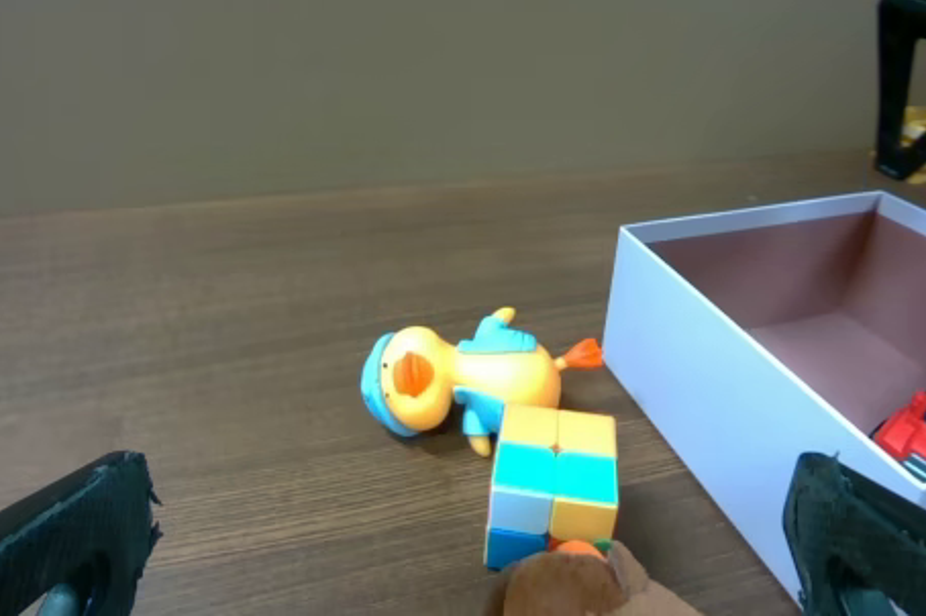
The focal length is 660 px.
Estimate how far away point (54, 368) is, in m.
0.39
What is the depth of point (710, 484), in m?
0.31
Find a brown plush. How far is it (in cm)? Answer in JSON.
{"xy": [559, 584], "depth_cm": 20.7}
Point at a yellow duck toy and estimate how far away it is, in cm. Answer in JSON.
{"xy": [486, 372], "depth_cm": 32.7}
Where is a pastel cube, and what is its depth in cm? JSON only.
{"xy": [586, 431], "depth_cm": 28.4}
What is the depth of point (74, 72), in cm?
52.2
